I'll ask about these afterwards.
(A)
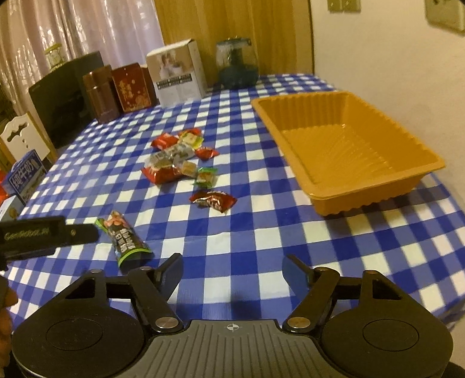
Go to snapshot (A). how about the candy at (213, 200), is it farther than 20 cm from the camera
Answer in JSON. {"result": true}
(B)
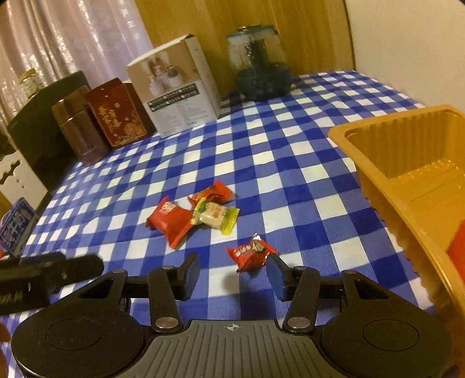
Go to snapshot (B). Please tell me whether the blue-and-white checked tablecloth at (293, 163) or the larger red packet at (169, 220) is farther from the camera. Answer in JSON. {"result": "blue-and-white checked tablecloth"}
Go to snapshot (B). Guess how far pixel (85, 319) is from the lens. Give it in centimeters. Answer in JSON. {"result_cm": 4.7}
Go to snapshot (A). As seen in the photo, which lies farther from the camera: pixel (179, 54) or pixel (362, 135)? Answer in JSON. {"result": "pixel (179, 54)"}
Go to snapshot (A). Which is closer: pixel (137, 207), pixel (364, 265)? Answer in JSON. {"result": "pixel (364, 265)"}
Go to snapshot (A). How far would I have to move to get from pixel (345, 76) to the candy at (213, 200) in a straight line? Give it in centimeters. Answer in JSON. {"result_cm": 52.7}
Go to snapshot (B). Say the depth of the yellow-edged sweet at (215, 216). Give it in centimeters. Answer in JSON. {"result_cm": 22.3}
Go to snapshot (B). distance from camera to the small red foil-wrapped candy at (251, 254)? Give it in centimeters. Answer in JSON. {"result_cm": 17.7}
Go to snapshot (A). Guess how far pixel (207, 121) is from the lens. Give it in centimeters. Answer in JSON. {"result_cm": 50.8}
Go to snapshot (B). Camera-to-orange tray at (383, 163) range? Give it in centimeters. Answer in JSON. {"result_cm": 19.5}
